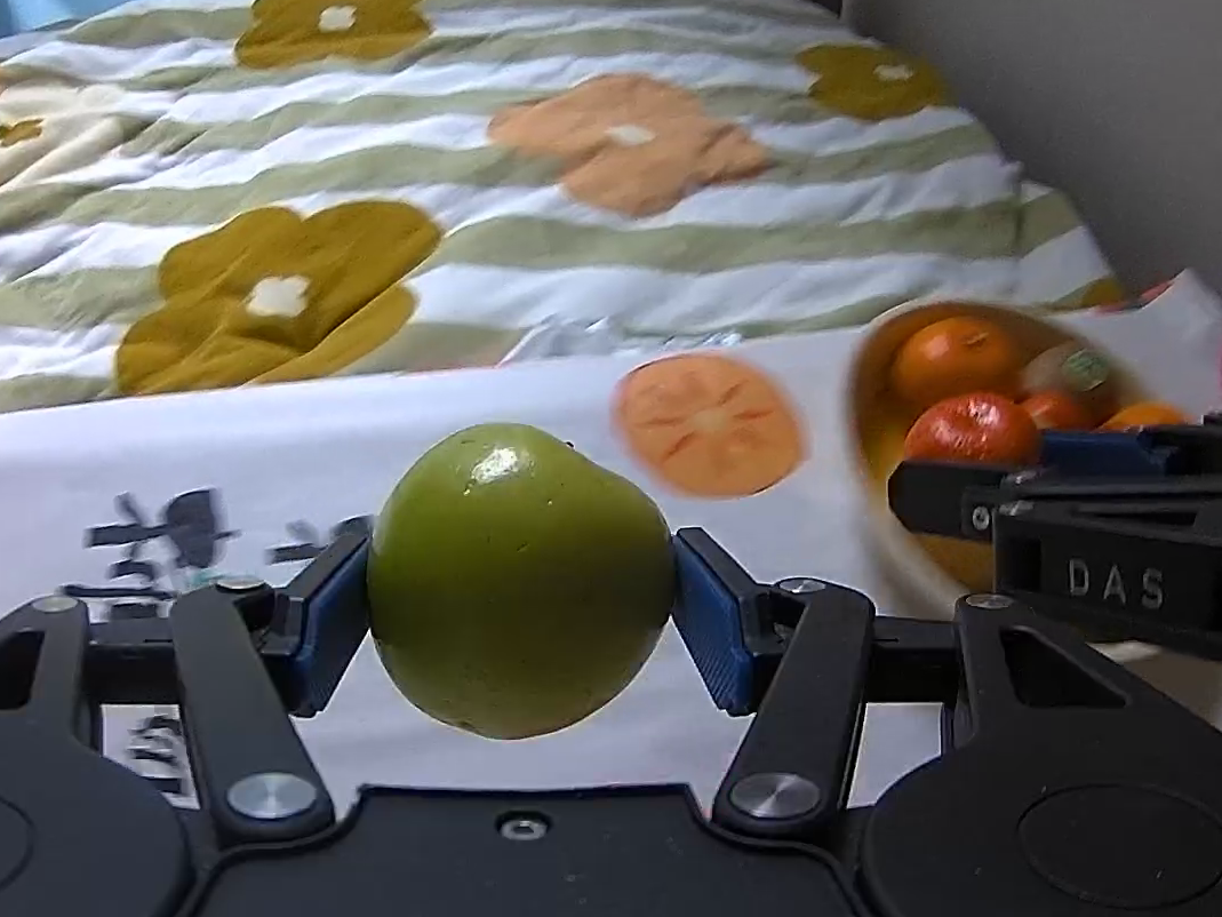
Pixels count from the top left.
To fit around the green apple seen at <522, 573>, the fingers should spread 48 millimeters.
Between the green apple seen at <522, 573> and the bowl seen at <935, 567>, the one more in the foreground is the green apple.
